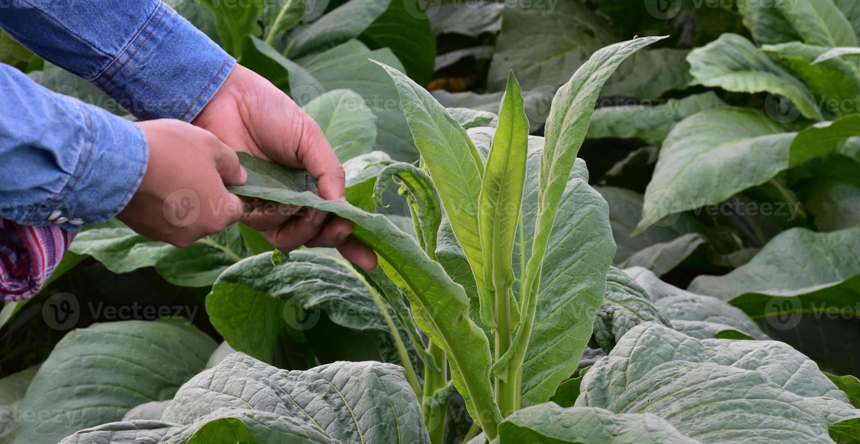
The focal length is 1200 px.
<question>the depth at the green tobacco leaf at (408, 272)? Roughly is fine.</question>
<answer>It's 86 cm away.</answer>
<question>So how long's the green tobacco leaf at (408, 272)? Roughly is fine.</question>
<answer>26 cm, roughly.</answer>
